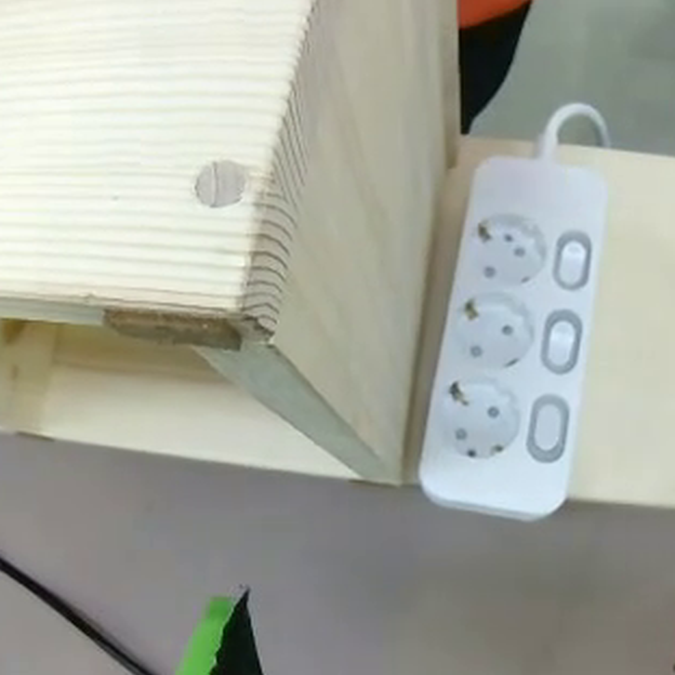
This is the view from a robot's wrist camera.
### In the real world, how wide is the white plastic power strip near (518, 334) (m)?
approximately 0.069 m

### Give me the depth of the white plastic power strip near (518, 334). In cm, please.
approximately 36.8 cm

